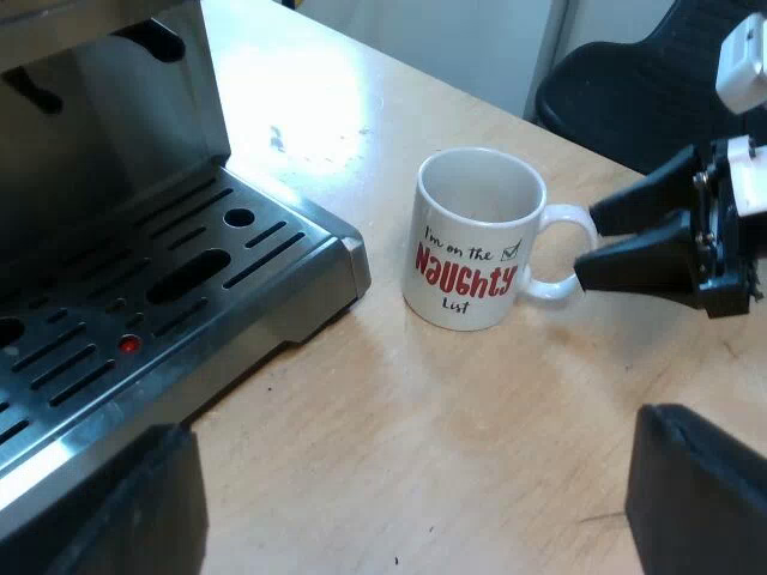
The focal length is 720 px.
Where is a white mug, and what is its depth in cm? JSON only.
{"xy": [470, 240], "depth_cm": 41.9}
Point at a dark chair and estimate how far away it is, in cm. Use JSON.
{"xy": [623, 84], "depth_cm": 113.0}
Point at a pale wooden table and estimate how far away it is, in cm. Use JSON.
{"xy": [479, 431], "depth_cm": 43.2}
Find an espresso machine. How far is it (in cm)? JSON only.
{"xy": [114, 168], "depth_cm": 43.1}
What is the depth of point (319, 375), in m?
0.449
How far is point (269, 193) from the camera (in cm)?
48.2
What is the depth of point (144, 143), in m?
0.441
